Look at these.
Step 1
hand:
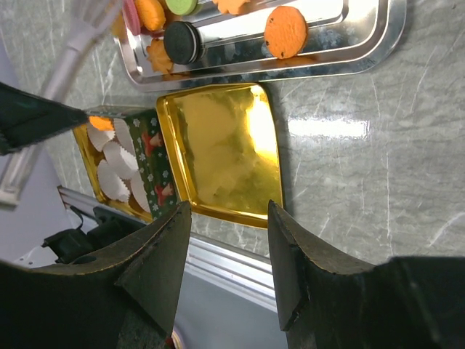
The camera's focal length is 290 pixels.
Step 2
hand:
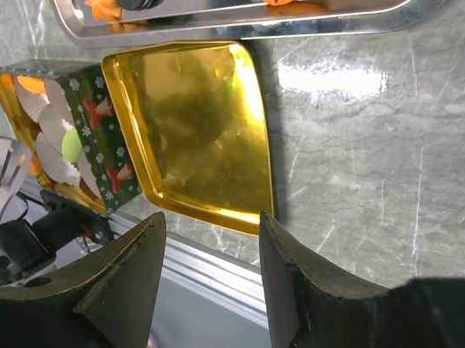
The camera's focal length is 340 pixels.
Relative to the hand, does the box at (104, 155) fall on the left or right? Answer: left
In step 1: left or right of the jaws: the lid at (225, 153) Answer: left
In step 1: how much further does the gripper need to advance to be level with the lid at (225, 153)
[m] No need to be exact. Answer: 0.17 metres
